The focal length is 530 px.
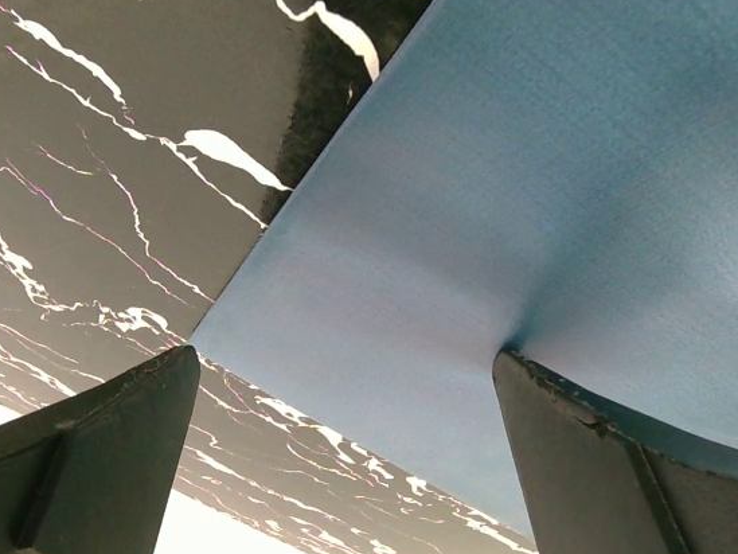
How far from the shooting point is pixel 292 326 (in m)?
0.17

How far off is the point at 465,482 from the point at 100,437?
168 mm

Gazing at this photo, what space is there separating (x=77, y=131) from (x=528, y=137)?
0.368ft

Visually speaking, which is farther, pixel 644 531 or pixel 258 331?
pixel 258 331

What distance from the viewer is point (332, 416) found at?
0.694 ft

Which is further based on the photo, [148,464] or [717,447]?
[148,464]

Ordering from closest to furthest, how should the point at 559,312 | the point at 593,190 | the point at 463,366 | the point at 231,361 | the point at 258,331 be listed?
the point at 593,190 < the point at 559,312 < the point at 463,366 < the point at 258,331 < the point at 231,361

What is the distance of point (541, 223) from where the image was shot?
112 millimetres

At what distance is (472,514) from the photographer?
248mm

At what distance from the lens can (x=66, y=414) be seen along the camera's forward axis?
0.09 meters

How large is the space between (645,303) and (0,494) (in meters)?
0.12

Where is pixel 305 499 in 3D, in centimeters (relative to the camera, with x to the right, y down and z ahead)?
(-3.8, 13.4, 31.0)

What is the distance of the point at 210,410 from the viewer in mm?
250

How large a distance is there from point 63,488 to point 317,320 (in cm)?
9.4

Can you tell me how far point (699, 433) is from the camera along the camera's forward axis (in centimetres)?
14.9

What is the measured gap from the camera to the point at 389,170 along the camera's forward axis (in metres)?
0.11

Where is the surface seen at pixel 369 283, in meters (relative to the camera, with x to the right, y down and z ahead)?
(0.000, 0.002, 0.143)

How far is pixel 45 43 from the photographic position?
0.382ft

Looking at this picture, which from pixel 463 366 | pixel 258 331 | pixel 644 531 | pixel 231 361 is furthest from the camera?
pixel 231 361

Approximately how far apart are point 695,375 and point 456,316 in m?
0.06

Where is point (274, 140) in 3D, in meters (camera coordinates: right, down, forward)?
(-0.021, -0.031, 0.118)

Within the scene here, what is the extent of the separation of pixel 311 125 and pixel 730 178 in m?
0.08
